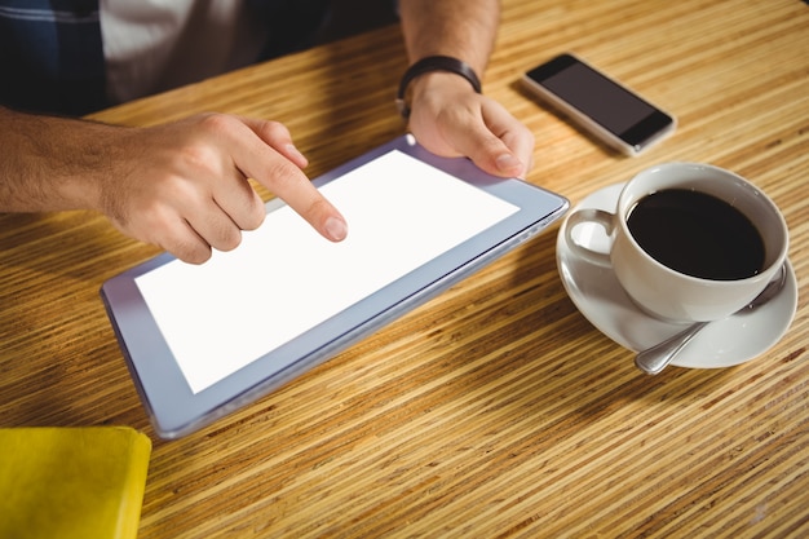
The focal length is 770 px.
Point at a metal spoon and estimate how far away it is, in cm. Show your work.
Location: (681, 339)
Edges: (637, 367), (786, 278)
Span in the image = sqrt((786 - 637)^2 + (367 - 278)^2) = 174 px
Real span: about 8.9 cm
Depth = focal length * real span / span in the image = 770 * 8.9 / 174 = 39.4 cm
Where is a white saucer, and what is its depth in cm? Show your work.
Location: (654, 331)
Edges: (556, 259), (768, 347)
Span in the image = sqrt((768 - 556)^2 + (347 - 259)^2) = 230 px
Real span: about 12.3 cm
Depth = focal length * real span / span in the image = 770 * 12.3 / 230 = 41.2 cm
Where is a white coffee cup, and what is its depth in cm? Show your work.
Location: (666, 279)
Edges: (567, 243), (787, 246)
Span in the image = sqrt((787 - 567)^2 + (246 - 243)^2) = 220 px
Real span: about 11.4 cm
Depth = focal length * real span / span in the image = 770 * 11.4 / 220 = 39.9 cm
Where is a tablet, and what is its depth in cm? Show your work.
Location: (314, 282)
Edges: (132, 367), (543, 189)
Span in the image = sqrt((543 - 132)^2 + (367 - 189)^2) = 448 px
Real span: about 23.9 cm
Depth = focal length * real span / span in the image = 770 * 23.9 / 448 = 41.1 cm
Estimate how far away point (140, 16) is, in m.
0.641
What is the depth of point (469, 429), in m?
0.396
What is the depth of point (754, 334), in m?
0.404
